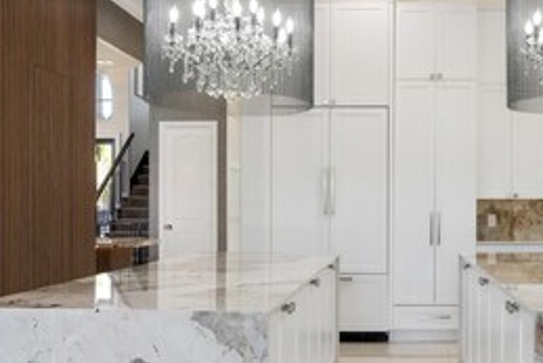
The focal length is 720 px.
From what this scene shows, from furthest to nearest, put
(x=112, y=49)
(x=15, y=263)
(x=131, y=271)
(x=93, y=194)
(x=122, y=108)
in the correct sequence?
(x=122, y=108), (x=112, y=49), (x=93, y=194), (x=15, y=263), (x=131, y=271)

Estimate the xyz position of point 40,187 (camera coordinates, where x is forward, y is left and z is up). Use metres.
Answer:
(6.04, 1.76, -0.06)

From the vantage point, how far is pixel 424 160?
6.17m

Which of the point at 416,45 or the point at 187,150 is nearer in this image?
the point at 416,45

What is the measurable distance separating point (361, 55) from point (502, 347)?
3.85 m

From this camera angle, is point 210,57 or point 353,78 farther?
point 353,78

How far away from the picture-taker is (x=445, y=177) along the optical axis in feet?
20.1

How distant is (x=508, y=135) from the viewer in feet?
20.9

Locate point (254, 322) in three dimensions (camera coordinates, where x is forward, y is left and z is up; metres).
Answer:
(2.31, 0.05, -0.45)

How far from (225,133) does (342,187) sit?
11.4 ft

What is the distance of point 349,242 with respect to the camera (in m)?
6.27

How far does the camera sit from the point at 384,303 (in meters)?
6.20

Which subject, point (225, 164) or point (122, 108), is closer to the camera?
point (225, 164)

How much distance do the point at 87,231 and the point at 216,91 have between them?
11.5ft

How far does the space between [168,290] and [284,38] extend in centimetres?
134

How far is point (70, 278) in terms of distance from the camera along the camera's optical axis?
21.4 feet

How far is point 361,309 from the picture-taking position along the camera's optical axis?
6.23m

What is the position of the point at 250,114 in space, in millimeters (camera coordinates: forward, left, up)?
(6146, 147, 558)

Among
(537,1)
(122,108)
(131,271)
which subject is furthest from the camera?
(122,108)

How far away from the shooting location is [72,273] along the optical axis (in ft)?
21.6

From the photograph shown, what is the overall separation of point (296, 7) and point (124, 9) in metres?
5.09

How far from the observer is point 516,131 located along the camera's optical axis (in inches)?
250

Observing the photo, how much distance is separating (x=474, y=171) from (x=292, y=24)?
3.15m
